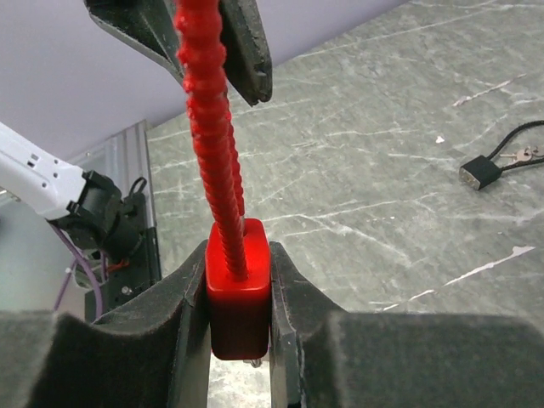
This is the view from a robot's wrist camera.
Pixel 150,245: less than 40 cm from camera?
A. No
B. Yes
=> A.
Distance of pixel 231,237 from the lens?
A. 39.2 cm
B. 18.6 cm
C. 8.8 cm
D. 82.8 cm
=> C.
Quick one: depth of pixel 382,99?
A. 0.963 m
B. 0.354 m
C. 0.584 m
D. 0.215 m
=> C.
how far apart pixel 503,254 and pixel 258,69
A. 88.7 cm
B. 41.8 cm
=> B.
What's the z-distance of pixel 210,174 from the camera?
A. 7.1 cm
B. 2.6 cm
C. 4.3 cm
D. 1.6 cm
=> A.
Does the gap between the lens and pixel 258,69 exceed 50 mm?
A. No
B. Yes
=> B.
